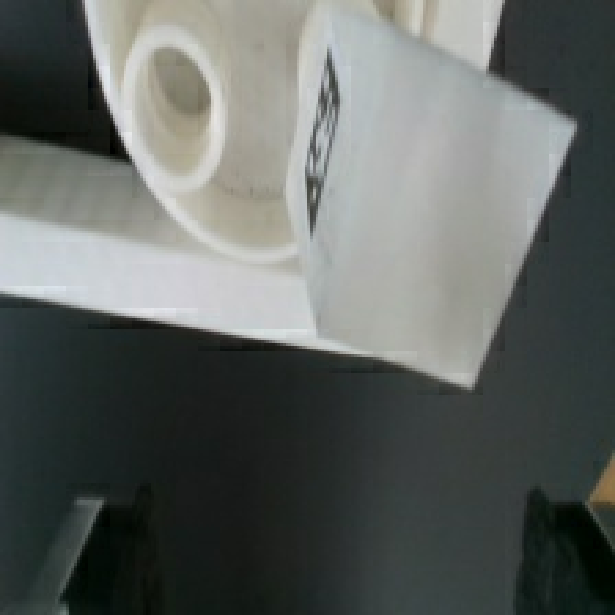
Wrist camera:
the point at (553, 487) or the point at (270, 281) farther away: point at (553, 487)
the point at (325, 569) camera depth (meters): 0.293
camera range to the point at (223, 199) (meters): 0.178
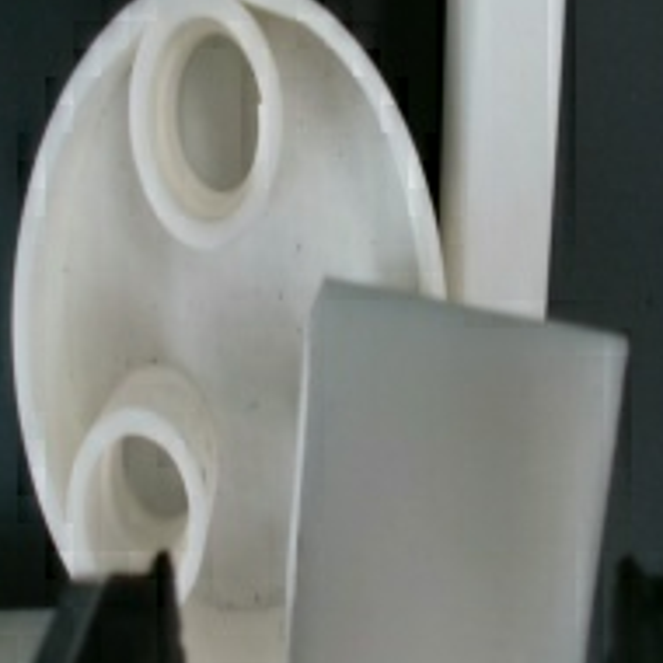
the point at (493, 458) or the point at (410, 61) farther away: point at (410, 61)
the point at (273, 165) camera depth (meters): 0.132
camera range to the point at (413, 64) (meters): 0.152
